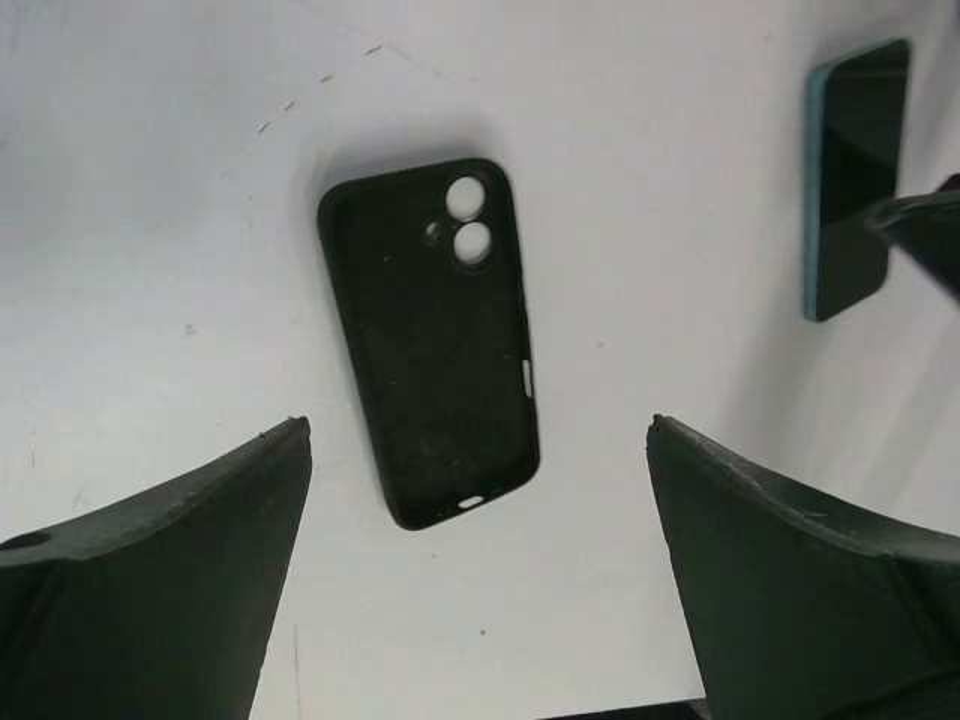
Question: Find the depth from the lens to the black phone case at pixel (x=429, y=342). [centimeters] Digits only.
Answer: 23.7

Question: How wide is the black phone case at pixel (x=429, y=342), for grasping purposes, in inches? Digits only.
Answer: 3.0

